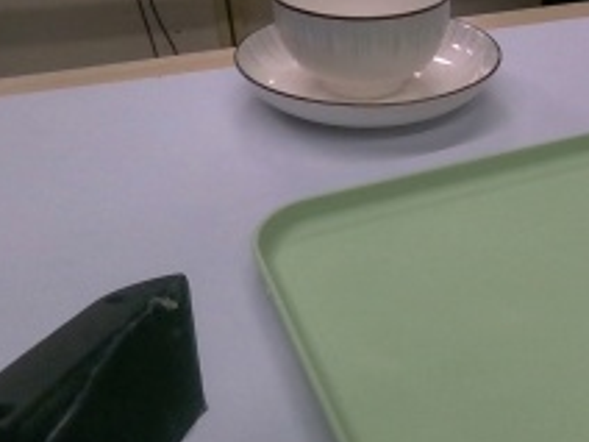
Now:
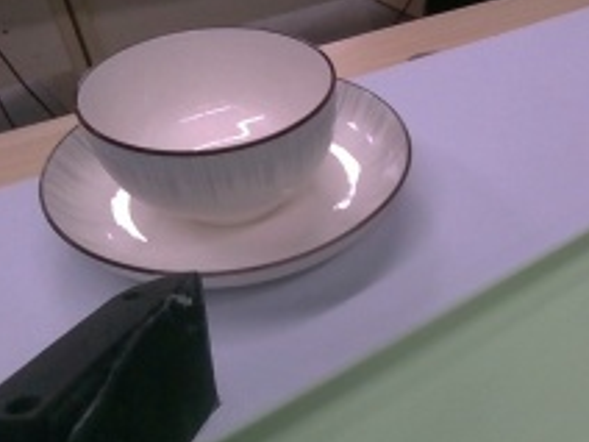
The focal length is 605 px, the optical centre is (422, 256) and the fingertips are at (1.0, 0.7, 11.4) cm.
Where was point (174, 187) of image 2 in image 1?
[331, 45]
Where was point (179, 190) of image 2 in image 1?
[333, 48]
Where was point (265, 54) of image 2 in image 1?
out of view
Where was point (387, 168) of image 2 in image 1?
[479, 65]
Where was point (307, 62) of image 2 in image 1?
out of view
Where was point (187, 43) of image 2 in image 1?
out of view
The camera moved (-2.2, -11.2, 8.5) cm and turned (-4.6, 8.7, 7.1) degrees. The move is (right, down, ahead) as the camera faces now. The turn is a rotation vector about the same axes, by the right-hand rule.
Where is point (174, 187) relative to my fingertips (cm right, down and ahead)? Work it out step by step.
In image 1: (331, 45)
Lens distortion: small
Without the rotation = (331, 45) rotated by (4.6, -8.7, -7.1) degrees = (199, -1)
Parallax in y = -1 - 187 = -188 px
Pixels from centre = -1 - 256 = -257 px
Depth = (focal length * move down - pixels from centre * move ahead) / parallax = (605 * (-11.2) - (-257) * 8.5) / (-188) = (-6776 - (-2184.5)) / (-188) = -4591.5 / (-188) = 24.4 cm
Right of the camera = (x - centre x) * depth / focal length = (174 - 422) * 24.4 / 605 = -10.0 cm
Down from the camera = (y - centre y) * depth / focal length = (187 - 256) * 24.4 / 605 = -2.8 cm
Offset = (right, down, depth) - fingertips = (-10.0, -2.8, 24.4) - (1.0, 0.7, 11.4) = (-11.0, -3.5, 13.0) cm
Would closing now pinch that exact spot? no
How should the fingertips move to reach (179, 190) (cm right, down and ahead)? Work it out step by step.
In image 1: (333, 48)
Lens distortion: small
Without the rotation = (333, 48) rotated by (4.6, -8.7, -7.1) degrees = (201, 2)
Parallax in y = 2 - 190 = -188 px
Pixels from centre = 2 - 256 = -254 px
Depth = (focal length * move down - pixels from centre * move ahead) / parallax = (605 * (-11.2) - (-254) * 8.5) / (-188) = (-6776 - (-2159)) / (-188) = -4617 / (-188) = 24.6 cm
Right of the camera = (x - centre x) * depth / focal length = (179 - 422) * 24.6 / 605 = -9.9 cm
Down from the camera = (y - centre y) * depth / focal length = (190 - 256) * 24.6 / 605 = -2.7 cm
Offset = (right, down, depth) - fingertips = (-9.9, -2.7, 24.6) - (1.0, 0.7, 11.4) = (-10.9, -3.4, 13.2) cm
Would closing now pinch that exact spot? no
